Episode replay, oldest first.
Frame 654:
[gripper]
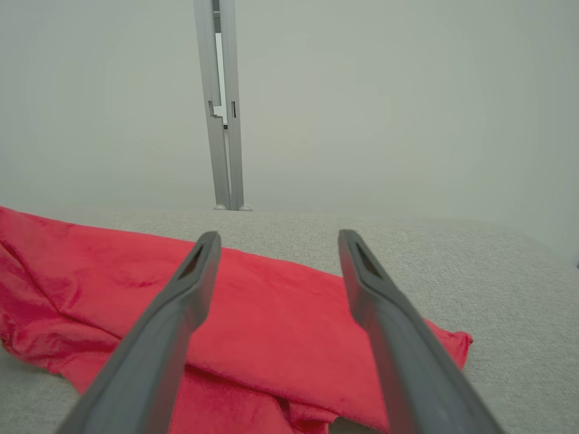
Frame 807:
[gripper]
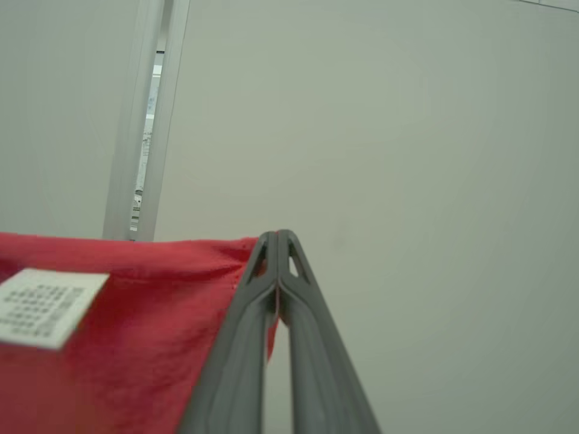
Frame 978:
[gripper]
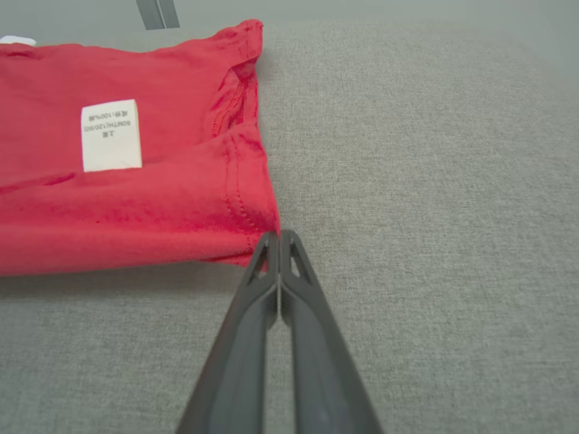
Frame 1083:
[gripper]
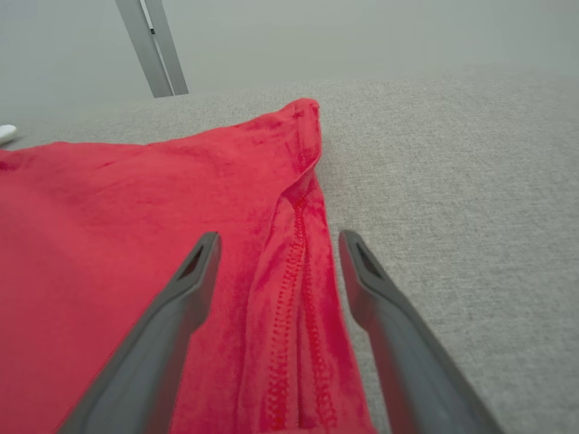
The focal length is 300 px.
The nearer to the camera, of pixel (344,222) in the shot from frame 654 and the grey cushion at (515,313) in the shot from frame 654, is the grey cushion at (515,313) in the shot from frame 654.
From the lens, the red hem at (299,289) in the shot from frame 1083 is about 11.5 cm away.
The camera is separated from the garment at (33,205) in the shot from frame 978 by 13.2 cm.
